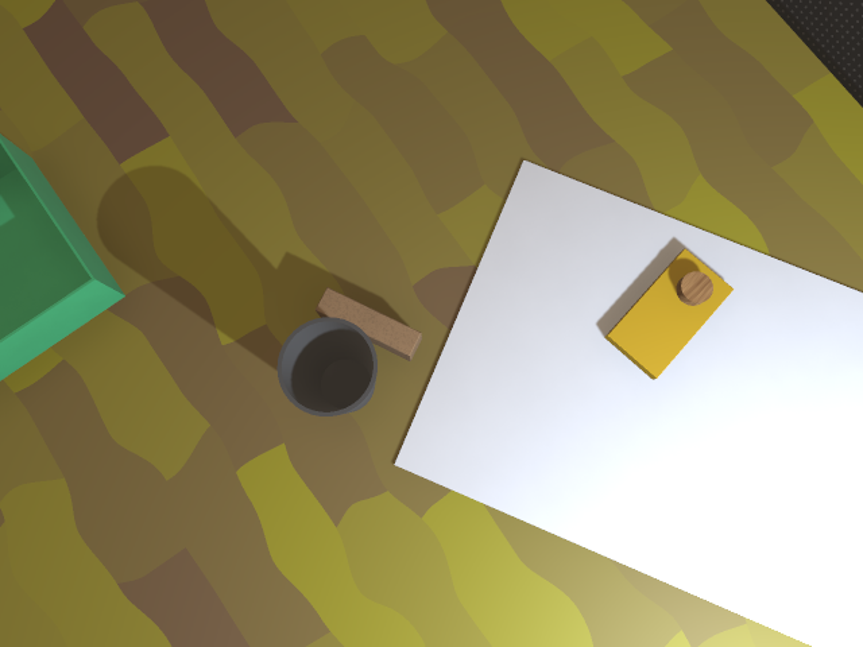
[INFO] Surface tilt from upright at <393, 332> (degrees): 90
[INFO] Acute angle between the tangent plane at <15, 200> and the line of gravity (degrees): 90
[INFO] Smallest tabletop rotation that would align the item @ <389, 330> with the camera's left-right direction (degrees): 26
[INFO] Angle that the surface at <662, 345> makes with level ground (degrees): 0
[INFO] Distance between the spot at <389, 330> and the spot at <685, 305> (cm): 25
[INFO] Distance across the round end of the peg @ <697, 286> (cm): 3
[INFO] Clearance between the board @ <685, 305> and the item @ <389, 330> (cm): 16
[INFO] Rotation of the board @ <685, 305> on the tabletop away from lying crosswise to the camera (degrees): 47
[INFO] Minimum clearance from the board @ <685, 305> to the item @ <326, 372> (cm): 20
